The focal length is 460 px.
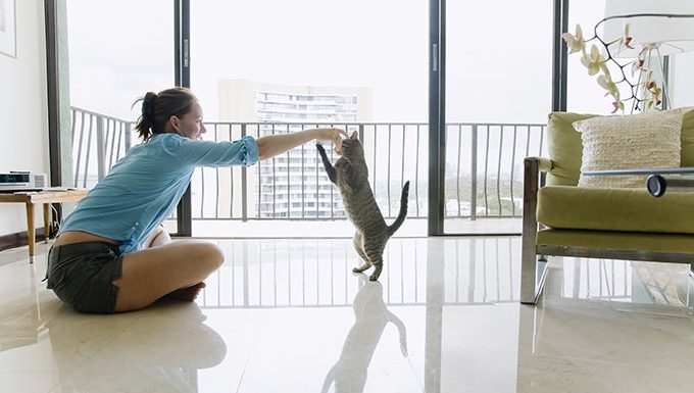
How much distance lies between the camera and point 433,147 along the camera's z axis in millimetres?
3646

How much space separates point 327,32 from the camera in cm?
479

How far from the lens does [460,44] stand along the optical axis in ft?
12.0

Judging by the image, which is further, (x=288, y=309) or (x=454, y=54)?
(x=454, y=54)

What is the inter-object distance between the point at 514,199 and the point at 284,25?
285cm

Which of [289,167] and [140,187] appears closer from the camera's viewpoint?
[140,187]

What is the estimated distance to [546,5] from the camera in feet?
12.3

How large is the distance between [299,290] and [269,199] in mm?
3180

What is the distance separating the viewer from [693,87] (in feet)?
12.0

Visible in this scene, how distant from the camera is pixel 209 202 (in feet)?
16.8

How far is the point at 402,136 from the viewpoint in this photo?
204 inches

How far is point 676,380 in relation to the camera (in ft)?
3.75

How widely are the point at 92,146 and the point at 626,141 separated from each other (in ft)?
13.7

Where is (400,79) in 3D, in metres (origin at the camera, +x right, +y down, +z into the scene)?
(0.55, -1.21, 4.72)

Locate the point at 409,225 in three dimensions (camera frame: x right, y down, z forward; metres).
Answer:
(0.63, 0.29, 4.62)

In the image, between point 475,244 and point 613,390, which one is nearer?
point 613,390

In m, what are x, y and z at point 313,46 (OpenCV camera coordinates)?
(-0.35, -1.56, 4.76)

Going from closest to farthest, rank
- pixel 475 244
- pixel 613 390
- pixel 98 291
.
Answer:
pixel 613 390
pixel 98 291
pixel 475 244

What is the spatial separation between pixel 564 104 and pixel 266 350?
11.0 feet

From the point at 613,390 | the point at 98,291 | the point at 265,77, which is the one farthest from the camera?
the point at 265,77

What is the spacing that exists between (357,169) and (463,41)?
2.05 metres

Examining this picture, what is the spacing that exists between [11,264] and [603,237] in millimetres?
3005

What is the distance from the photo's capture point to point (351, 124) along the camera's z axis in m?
5.08
